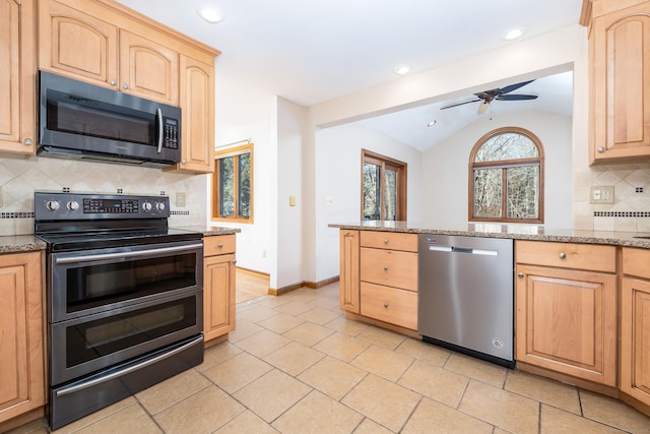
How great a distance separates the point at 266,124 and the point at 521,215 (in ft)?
18.0

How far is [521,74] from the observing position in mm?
2434

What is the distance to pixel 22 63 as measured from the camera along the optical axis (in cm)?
160

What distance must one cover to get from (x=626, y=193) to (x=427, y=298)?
1.57 metres

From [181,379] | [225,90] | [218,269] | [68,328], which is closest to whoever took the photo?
[68,328]

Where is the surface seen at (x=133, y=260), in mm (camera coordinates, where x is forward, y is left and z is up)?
(1649, 1099, -251)

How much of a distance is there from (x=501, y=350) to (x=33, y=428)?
265 centimetres

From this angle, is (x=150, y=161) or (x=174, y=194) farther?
(x=174, y=194)

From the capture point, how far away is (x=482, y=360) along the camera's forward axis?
2.02 meters

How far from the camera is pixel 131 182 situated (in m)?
2.26

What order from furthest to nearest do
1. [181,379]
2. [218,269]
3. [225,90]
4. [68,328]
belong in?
[225,90], [218,269], [181,379], [68,328]

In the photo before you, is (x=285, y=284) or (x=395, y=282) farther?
(x=285, y=284)

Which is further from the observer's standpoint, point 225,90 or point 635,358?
point 225,90

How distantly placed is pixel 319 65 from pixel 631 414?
3.30 meters

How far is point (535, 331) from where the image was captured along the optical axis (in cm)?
178

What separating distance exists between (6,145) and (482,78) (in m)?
3.42

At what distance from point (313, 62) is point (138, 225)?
212 centimetres

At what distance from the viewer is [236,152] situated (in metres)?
4.91

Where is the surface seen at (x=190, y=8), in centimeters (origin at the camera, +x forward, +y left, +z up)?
(199, 93, 144)

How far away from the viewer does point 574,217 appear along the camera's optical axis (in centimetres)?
221

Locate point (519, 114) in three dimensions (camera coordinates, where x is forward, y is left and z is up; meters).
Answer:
(5.92, -4.01, 2.11)

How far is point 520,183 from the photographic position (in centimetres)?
604

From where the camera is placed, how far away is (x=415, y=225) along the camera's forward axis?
2510 millimetres
